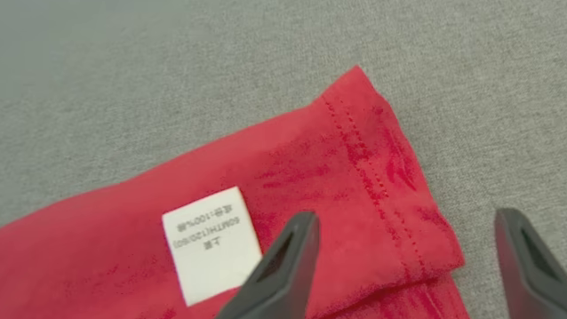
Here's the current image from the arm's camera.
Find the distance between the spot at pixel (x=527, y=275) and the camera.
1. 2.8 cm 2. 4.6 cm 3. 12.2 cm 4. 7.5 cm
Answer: 4
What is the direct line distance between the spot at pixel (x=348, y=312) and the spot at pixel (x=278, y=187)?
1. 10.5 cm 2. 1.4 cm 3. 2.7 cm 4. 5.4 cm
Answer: 4
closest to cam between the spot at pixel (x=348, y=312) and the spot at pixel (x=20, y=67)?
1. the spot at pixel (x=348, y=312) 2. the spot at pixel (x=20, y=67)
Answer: 1
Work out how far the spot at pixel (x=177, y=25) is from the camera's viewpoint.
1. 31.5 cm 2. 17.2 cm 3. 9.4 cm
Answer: 1
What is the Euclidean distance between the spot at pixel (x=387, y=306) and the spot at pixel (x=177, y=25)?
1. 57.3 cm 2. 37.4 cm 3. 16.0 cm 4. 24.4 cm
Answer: 4
